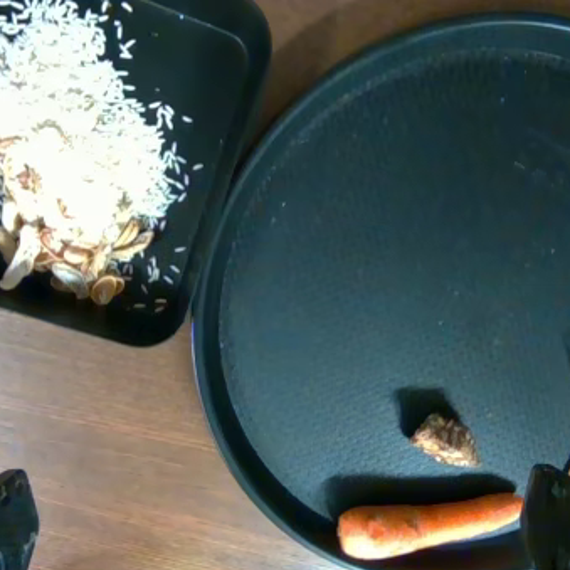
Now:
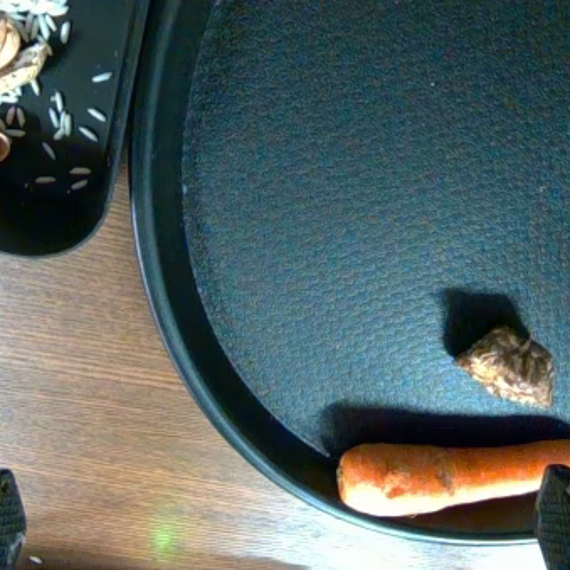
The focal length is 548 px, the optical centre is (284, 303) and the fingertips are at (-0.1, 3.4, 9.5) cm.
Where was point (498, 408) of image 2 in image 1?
[447, 473]
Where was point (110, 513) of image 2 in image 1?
[148, 553]
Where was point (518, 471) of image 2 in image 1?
[468, 516]
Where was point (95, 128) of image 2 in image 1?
[173, 276]
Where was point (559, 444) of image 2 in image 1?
[494, 499]
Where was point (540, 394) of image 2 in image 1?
[467, 456]
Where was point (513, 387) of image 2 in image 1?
[447, 453]
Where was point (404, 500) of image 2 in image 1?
[385, 542]
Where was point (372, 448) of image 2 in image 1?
[360, 508]
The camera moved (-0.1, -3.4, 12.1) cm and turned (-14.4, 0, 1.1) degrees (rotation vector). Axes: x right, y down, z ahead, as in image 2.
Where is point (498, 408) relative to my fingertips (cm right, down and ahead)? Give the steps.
In image 1: (447, 473)
Lens distortion: small
Without the rotation = (447, 473) rotated by (14.4, 0, -1.1) degrees = (442, 327)
Shift in y = 327 - 408 = -81 px
Pixels from centre = 327 - 303 = 24 px
Depth = (focal length × move down - pixels from centre × move ahead) / shift = (548 × (-3.4) - 24 × 12.1) / (-81) = (-1863.2 - 290.4) / (-81) = -2153.6 / (-81) = 26.6 cm
Right of the camera = (x - centre x) × depth / focal length = (498 - 284) × 26.6 / 548 = 10.4 cm
Down from the camera = (y - centre y) × depth / focal length = (408 - 303) × 26.6 / 548 = 5.1 cm
From the fingertips = (right, down, depth) - fingertips = (10.4, 5.1, 26.6) - (-0.1, 3.4, 9.5) = (10.5, 1.7, 17.1) cm
Between the fingers? no
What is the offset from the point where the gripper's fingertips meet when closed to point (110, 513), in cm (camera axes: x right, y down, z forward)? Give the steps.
In image 1: (148, 553)
Lens distortion: small
Without the rotation = (148, 553) rotated by (14.4, 0, -1.1) degrees = (162, 403)
Shift in y = 403 - 513 = -110 px
Pixels from centre = 403 - 303 = 100 px
Depth = (focal length × move down - pixels from centre × move ahead) / shift = (548 × (-3.4) - 100 × 12.1) / (-110) = (-1863.2 - 1210) / (-110) = -3073.2 / (-110) = 27.9 cm
Right of the camera = (x - centre x) × depth / focal length = (110 - 284) × 27.9 / 548 = -8.9 cm
Down from the camera = (y - centre y) × depth / focal length = (513 - 303) × 27.9 / 548 = 10.7 cm
From the fingertips = (right, down, depth) - fingertips = (-8.9, 10.7, 27.9) - (-0.1, 3.4, 9.5) = (-8.8, 7.3, 18.4) cm
Between the fingers? no
